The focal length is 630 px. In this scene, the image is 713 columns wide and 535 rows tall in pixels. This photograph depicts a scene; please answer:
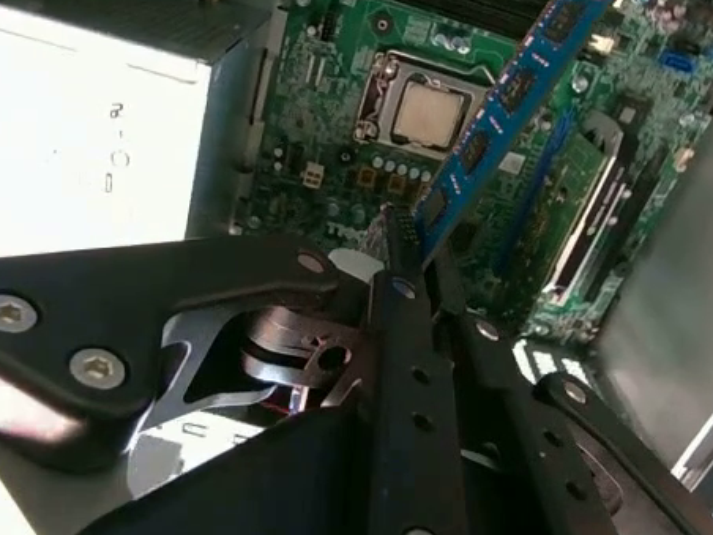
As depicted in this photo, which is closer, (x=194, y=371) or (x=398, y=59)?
(x=194, y=371)

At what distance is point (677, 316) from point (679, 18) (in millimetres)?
158

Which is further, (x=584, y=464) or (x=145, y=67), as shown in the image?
(x=145, y=67)

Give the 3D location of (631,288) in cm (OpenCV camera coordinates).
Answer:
(17.6, 1.3, 39.6)

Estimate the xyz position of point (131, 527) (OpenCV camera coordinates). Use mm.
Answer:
(-22, 26, 61)

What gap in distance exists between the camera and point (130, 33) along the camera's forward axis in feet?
0.702

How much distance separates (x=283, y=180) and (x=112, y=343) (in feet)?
0.996

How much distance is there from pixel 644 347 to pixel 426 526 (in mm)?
343

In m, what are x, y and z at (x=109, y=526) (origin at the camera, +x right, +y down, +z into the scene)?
(-0.024, 0.026, 0.061)

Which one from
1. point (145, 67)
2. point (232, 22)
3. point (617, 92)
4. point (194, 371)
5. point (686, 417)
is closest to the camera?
point (194, 371)

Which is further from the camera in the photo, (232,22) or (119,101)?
(232,22)

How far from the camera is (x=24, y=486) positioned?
6.9cm

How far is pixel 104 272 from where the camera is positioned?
3.52 inches

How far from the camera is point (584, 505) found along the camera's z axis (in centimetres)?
8.2

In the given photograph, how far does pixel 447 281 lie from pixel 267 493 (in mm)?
83

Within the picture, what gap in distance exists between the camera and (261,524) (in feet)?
0.224

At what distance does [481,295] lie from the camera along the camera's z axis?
409 millimetres

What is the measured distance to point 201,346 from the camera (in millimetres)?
98

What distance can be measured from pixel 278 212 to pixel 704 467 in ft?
0.862

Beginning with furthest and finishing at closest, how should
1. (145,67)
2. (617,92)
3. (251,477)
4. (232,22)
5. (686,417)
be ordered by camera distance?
(617,92) > (686,417) > (232,22) > (145,67) > (251,477)

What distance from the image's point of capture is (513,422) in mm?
96

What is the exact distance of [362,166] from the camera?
36.7 centimetres

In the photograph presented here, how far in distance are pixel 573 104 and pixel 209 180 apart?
0.685 feet
